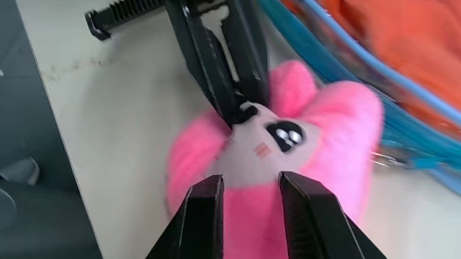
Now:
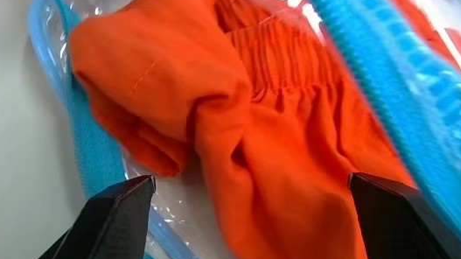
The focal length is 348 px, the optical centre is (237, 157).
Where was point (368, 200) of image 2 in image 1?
on the gripper
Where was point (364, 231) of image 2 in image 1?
on the gripper
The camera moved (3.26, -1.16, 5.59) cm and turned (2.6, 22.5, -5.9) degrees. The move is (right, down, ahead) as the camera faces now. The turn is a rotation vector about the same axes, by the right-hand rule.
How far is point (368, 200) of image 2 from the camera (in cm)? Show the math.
In image 1: it moves with the camera, so can't triangulate
Depth by eye ≈ 8.6 cm
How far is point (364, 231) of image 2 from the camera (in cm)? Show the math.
In image 1: it moves with the camera, so can't triangulate
Depth by eye ≈ 8.8 cm
